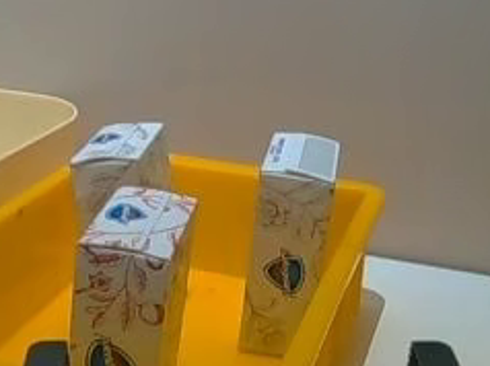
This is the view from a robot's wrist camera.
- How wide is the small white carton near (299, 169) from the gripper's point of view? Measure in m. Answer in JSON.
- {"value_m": 0.032}
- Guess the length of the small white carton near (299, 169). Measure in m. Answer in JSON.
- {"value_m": 0.111}
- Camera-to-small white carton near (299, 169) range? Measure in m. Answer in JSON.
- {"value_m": 0.371}
